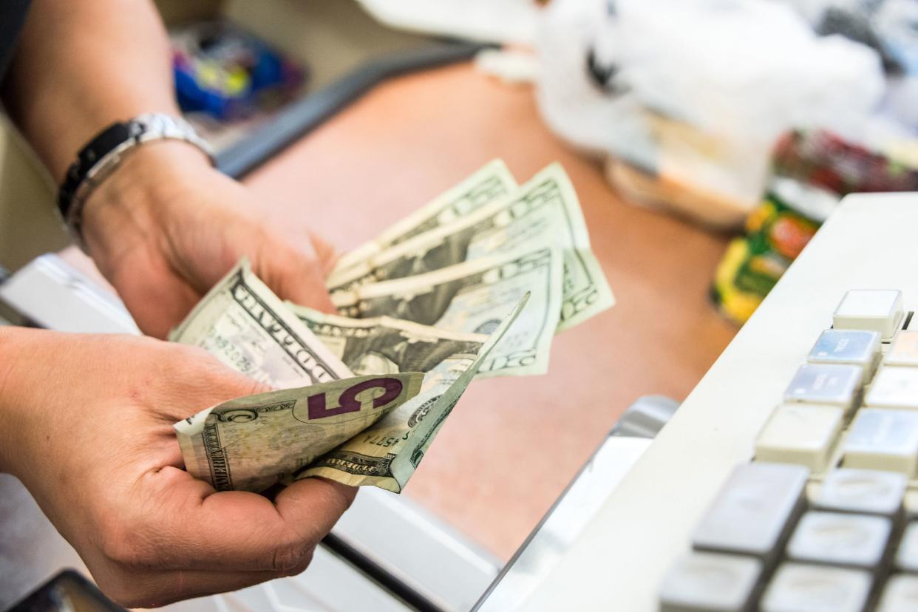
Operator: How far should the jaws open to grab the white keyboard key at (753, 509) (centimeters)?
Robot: 2.0 cm
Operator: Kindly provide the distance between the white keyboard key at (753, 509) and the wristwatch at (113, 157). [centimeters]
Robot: 32.0 cm
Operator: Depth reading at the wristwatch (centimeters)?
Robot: 51.5 cm
